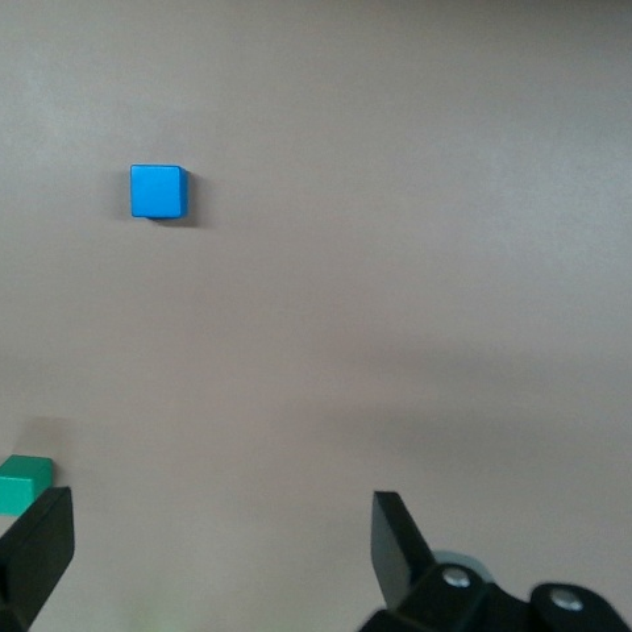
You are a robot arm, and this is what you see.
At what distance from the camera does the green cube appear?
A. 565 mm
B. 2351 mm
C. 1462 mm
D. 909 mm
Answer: A.
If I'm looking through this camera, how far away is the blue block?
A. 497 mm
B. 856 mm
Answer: A.
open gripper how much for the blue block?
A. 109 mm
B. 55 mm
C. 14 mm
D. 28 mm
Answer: B.
